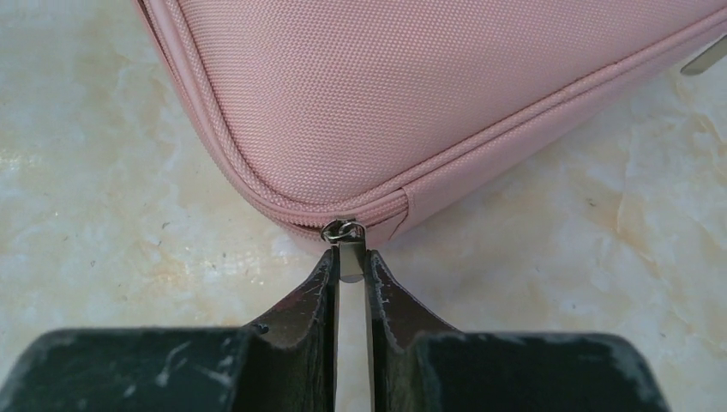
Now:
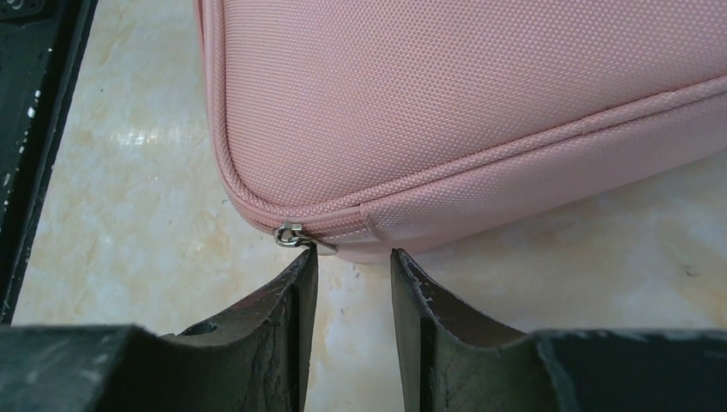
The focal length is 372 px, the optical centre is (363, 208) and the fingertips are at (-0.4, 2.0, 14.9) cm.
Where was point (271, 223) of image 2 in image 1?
[315, 222]
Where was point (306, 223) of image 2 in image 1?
[357, 214]
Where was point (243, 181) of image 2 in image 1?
[271, 187]
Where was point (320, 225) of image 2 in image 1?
[370, 213]
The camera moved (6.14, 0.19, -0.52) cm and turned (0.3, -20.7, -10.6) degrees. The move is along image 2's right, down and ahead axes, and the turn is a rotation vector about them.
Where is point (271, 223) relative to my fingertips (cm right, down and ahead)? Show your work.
In image 1: (315, 222)
Lens distortion: small
Without the rotation = (315, 222) rotated by (-0.3, 20.7, 10.6) degrees = (448, 228)
Parallax in x = 448 − 271 = 177 px
Pixels from centre = 448 − 363 = 85 px
Depth = (focal length × move right − pixels from centre × move ahead) ÷ parallax = (372 × 6.14 − 85 × (-0.52)) ÷ 177 = (2284.08 − (-44.2)) ÷ 177 = 2328.28 ÷ 177 = 13.2 cm
Right of the camera = (x − centre x) × depth ÷ focal length = (271 − 363) × 13.2 ÷ 372 = -3.3 cm
Down from the camera = (y − centre y) × depth ÷ focal length = (223 − 208) × 13.2 ÷ 372 = 0.5 cm
From the fingertips = (right, down, depth) − fingertips = (-3.3, 0.5, 13.2) − (-0.4, 2.0, 14.9) = (-2.9, -1.5, -1.7) cm
Between the fingers? no
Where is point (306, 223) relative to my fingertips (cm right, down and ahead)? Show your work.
In image 1: (357, 214)
Lens distortion: small
Without the rotation = (357, 214) rotated by (-0.3, 20.7, 10.6) degrees = (495, 228)
Parallax in x = 495 − 306 = 189 px
Pixels from centre = 495 − 363 = 132 px
Depth = (focal length × move right − pixels from centre × move ahead) ÷ parallax = (372 × 6.14 − 132 × (-0.52)) ÷ 189 = (2284.08 − (-68.64)) ÷ 189 = 2352.72 ÷ 189 = 12.4 cm
Right of the camera = (x − centre x) × depth ÷ focal length = (306 − 363) × 12.4 ÷ 372 = -1.9 cm
Down from the camera = (y − centre y) × depth ÷ focal length = (223 − 208) × 12.4 ÷ 372 = 0.5 cm
From the fingertips = (right, down, depth) − fingertips = (-1.9, 0.5, 12.4) − (-0.4, 2.0, 14.9) = (-1.5, -1.5, -2.5) cm
Between the fingers? no
